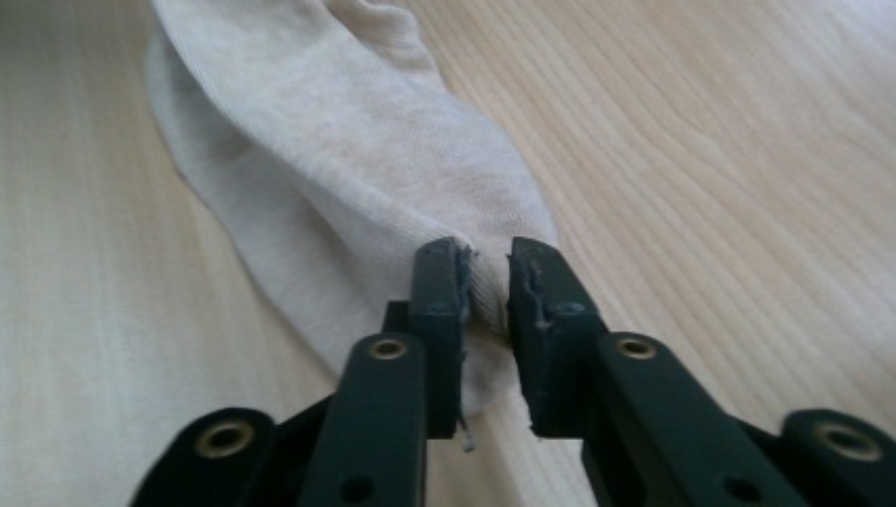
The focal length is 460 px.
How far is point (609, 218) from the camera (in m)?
0.15
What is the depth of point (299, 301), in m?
0.12
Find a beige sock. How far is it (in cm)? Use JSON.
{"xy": [343, 165], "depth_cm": 11.4}
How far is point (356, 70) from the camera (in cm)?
15.0
